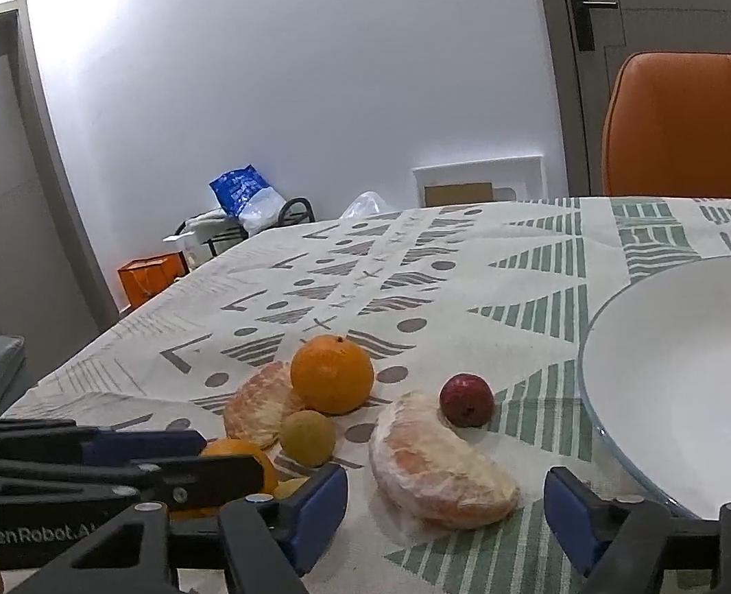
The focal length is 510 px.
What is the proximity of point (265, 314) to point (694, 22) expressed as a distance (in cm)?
155.0

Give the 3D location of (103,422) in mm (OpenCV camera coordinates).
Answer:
(-185, 80, 314)

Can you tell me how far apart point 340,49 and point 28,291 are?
193.4 centimetres

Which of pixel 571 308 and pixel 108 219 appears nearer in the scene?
pixel 571 308

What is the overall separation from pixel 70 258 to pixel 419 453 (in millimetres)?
2867

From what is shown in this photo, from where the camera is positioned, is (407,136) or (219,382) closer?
(219,382)

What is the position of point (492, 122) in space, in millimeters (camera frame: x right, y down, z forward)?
(403, -587, 1597)

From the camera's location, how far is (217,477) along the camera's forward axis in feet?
0.563

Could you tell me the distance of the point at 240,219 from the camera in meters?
1.937

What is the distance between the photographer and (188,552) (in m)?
0.083

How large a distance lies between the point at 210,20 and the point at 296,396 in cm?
207.1

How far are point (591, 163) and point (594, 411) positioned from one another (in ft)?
5.160

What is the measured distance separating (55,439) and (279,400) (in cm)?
12.0

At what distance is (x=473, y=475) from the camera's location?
0.580 feet

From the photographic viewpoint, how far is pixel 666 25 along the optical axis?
1202mm

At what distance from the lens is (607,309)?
0.691 feet

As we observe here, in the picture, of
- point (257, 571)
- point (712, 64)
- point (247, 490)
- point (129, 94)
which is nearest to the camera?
point (257, 571)

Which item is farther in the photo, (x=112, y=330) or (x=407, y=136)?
(x=407, y=136)

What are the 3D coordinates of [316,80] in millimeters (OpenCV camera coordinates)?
(-202, -804, 1788)

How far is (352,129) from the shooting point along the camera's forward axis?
181.9 centimetres

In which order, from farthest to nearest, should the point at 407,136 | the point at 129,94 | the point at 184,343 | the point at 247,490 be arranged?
the point at 129,94 → the point at 407,136 → the point at 184,343 → the point at 247,490

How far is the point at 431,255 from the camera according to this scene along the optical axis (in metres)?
0.413

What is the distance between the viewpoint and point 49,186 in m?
2.327
